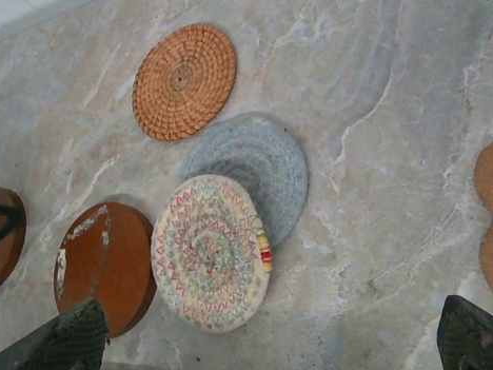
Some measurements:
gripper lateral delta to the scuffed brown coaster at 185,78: left by 71 millimeters
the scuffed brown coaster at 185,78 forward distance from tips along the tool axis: 279 millimeters
